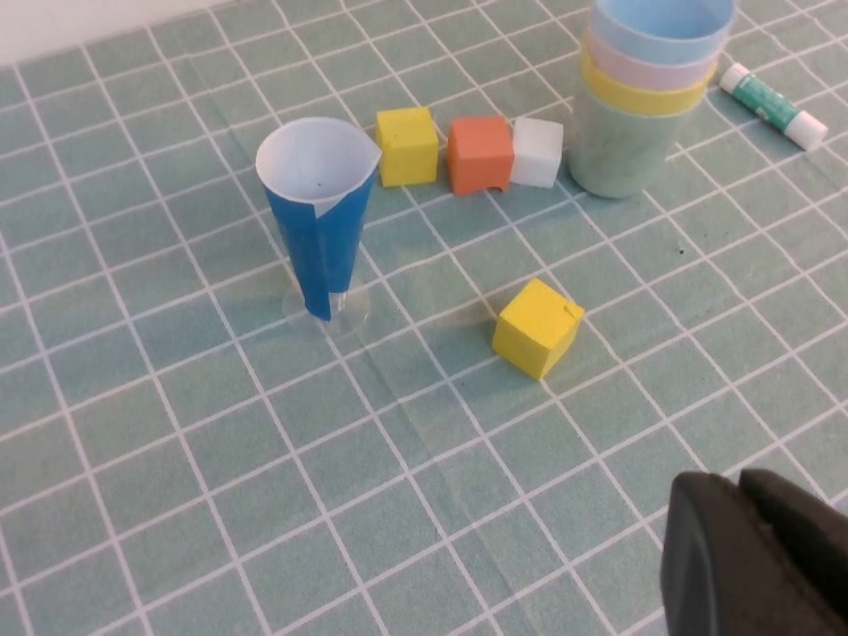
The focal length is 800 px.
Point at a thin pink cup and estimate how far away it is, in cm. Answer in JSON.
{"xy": [653, 66], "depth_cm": 43.8}
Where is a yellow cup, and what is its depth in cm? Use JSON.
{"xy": [645, 96], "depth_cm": 45.4}
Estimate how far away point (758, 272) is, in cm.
52.2
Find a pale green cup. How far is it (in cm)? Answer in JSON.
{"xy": [624, 149], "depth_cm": 49.4}
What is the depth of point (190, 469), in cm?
42.9
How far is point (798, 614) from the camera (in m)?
0.08
